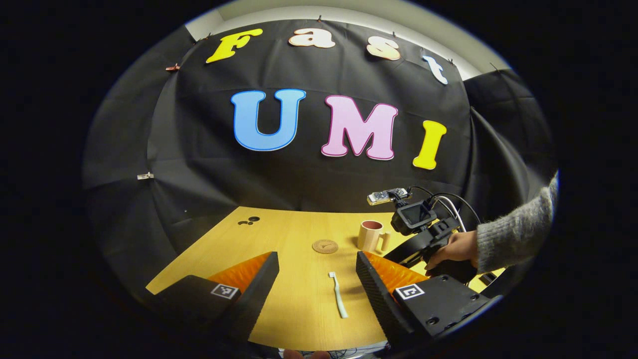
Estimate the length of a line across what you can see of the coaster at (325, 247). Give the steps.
Physical span ≈ 9.1 cm
Edges: (311, 246), (338, 246)
Apparent span = 338 - 311 = 27 px
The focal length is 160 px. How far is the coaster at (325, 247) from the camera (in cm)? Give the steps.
Depth = focal length * physical span / apparent span = 160 * 9.1 / 27 = 53.9 cm
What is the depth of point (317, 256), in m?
0.450
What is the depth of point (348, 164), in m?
0.711
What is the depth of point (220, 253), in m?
0.388
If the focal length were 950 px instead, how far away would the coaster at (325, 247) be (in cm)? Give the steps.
Depth = focal length * physical span / apparent span = 950 * 9.1 / 27 = 320.2 cm
